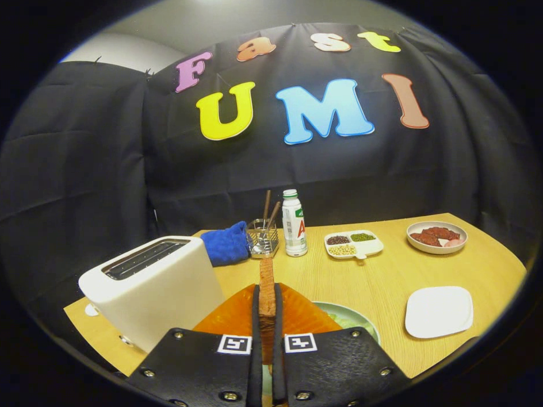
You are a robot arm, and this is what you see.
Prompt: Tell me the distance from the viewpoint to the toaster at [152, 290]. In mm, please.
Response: about 158 mm

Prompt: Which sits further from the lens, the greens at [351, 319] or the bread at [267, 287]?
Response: the greens

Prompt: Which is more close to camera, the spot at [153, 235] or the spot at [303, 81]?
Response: the spot at [303, 81]

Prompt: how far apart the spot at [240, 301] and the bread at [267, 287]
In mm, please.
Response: about 26 mm

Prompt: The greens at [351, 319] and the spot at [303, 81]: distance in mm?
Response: about 892 mm

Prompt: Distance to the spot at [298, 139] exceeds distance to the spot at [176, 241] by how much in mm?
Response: about 409 mm

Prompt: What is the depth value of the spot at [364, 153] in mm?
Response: about 617 mm

